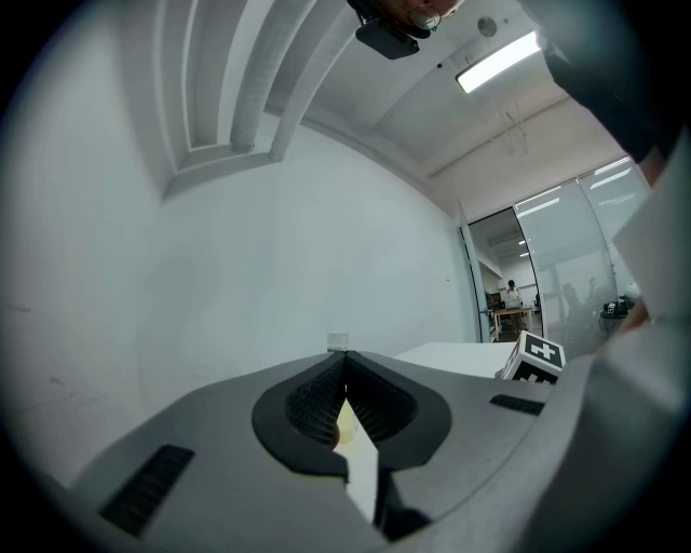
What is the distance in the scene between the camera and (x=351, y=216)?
40.20 inches

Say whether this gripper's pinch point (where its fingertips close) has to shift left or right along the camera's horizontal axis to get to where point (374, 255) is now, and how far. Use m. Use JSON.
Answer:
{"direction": "right", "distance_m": 0.182}

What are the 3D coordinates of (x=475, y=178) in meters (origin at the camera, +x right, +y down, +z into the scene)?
(2.190, -1.619, 2.064)

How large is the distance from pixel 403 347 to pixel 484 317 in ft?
6.364

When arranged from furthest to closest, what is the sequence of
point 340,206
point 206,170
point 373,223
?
point 373,223 > point 340,206 > point 206,170

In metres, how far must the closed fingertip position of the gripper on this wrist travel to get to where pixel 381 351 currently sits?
0.927

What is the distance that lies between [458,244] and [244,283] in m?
2.680

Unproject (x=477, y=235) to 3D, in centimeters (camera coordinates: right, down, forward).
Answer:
(250.5, -73.7, 253.9)

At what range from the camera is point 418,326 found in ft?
3.812

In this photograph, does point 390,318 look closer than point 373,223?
Yes

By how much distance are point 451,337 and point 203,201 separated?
7.180ft

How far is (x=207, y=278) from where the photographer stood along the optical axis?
53.1 centimetres

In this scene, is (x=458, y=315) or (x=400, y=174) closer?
(x=458, y=315)

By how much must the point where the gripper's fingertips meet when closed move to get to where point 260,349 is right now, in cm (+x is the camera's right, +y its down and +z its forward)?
(-35.0, 25.0, 47.5)

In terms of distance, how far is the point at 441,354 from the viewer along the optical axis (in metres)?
0.690

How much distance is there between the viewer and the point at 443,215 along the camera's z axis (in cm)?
205.9

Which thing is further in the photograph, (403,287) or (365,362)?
(403,287)

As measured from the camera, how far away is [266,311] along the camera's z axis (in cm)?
63.2

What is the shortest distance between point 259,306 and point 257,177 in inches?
26.01

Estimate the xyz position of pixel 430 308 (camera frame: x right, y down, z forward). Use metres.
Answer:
(0.737, 0.290, 1.303)

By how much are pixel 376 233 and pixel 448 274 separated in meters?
1.157

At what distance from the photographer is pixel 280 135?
2.174 feet

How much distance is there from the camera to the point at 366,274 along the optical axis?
3.214 feet

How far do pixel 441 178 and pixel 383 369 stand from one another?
3.595m

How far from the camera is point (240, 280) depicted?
1.975 feet

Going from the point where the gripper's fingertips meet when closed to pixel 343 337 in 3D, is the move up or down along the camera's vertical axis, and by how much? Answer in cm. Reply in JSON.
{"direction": "down", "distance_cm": 6.0}

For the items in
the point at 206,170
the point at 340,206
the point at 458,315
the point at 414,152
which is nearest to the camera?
the point at 206,170
